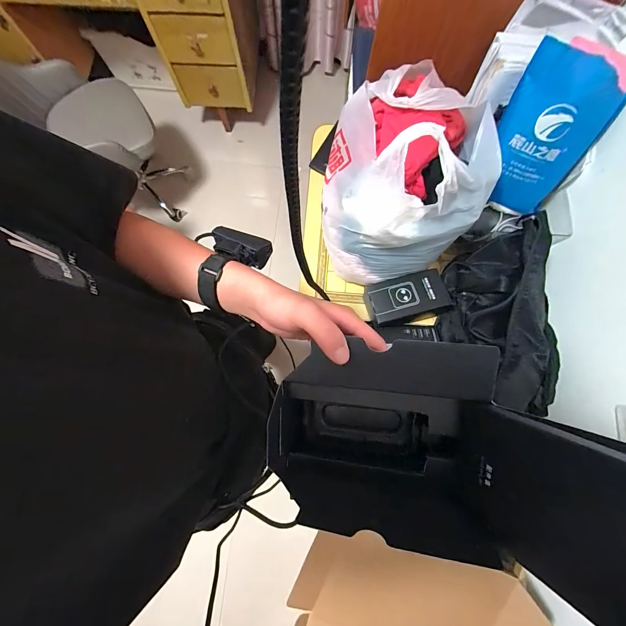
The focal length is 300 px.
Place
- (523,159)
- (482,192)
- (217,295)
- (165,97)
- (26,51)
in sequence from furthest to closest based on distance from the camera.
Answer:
(165,97) → (26,51) → (523,159) → (482,192) → (217,295)

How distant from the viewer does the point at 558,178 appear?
2.168 feet

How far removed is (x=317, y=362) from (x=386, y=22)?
866mm

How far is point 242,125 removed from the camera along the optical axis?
1.696 metres

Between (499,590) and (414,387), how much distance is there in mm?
560

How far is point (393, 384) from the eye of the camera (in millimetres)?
258

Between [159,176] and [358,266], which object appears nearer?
[358,266]

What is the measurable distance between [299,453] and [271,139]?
5.856 ft

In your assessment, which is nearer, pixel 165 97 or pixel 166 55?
pixel 166 55

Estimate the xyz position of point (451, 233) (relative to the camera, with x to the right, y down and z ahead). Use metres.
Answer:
(0.276, -0.158, 0.595)

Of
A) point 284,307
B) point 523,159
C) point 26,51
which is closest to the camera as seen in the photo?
point 284,307

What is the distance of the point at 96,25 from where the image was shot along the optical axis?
1.484m

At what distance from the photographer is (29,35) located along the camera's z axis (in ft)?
4.217

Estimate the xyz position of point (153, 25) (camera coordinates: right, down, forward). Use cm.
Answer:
(-64.3, -115.9, 120.8)

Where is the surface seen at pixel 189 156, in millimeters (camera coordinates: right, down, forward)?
(-634, -800, 1537)

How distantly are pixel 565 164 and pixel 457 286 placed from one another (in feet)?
1.067

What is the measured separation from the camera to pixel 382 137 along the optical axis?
0.626 m

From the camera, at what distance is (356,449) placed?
30.6 cm

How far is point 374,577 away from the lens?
0.609 meters

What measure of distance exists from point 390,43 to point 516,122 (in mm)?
390

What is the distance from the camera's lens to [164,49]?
1.320 meters

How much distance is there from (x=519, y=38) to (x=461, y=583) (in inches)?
42.61
